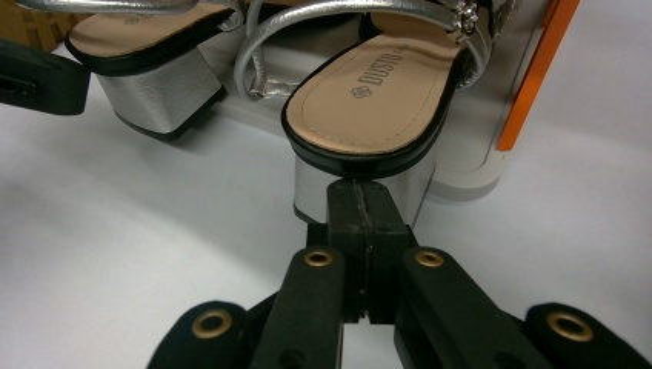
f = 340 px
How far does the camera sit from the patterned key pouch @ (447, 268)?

I'd need a view that shows the patterned key pouch, and this one doesn't.

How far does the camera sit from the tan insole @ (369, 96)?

4.0 inches

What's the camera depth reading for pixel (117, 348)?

5.9 inches

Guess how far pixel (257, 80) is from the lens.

8.1 inches

